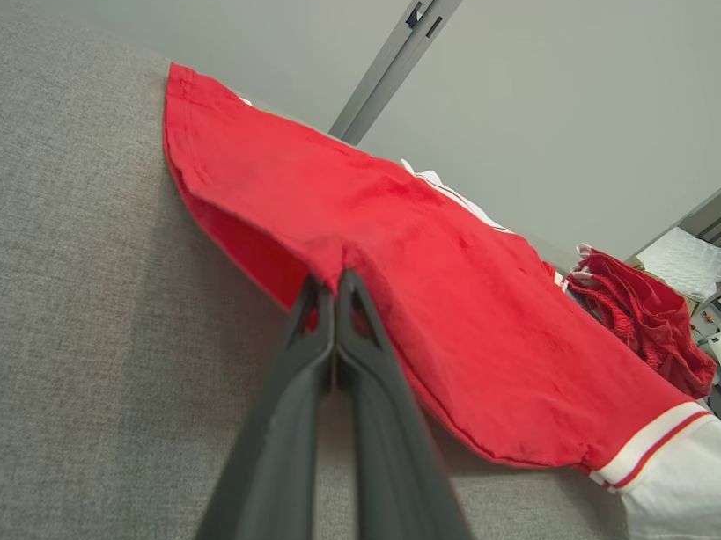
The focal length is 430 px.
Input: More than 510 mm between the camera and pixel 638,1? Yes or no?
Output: yes
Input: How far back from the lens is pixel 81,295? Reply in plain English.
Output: The estimated depth of pixel 81,295 from the camera is 15.6 cm.
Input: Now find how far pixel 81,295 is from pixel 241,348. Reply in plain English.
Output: Pixel 81,295 lies at a distance from pixel 241,348 of about 6.7 cm.
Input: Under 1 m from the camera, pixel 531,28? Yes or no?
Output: yes
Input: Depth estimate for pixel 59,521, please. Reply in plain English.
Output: Pixel 59,521 has a depth from the camera of 11.5 cm.
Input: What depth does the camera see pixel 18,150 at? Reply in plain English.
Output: Along the camera's viewing axis, pixel 18,150 is 18.0 cm out.
